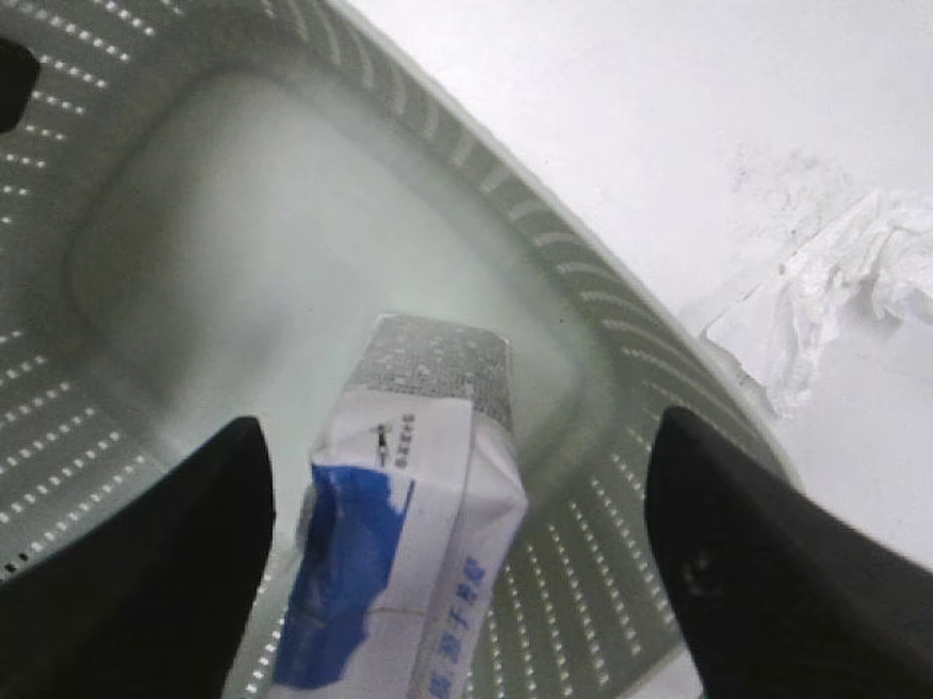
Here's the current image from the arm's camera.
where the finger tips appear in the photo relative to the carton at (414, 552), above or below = above
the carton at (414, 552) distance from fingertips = 1.5 cm
